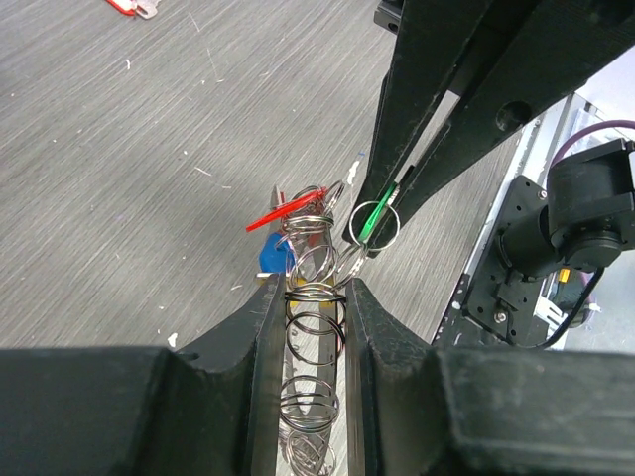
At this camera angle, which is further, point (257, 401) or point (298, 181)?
point (298, 181)

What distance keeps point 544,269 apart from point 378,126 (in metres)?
0.33

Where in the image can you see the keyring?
(314, 342)

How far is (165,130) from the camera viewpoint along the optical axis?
14.44 inches

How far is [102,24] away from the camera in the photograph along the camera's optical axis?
15.36 inches

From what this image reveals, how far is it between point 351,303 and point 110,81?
37.2cm

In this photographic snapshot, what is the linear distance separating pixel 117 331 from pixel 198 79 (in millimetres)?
258

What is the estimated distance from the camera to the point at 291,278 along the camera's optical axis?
15.3 cm

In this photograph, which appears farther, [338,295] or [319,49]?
[319,49]

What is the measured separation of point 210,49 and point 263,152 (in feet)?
0.45

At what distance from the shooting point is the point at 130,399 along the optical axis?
0.03 m

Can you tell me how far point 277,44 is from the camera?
0.45 metres

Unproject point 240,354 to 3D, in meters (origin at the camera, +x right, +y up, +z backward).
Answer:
(-0.015, -0.022, -0.074)

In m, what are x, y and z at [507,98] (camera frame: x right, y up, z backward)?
(0.051, 0.038, -0.103)

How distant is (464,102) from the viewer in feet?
0.36

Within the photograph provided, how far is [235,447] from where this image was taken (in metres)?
0.07

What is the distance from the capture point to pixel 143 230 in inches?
12.92

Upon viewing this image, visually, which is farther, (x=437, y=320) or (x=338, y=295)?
(x=437, y=320)
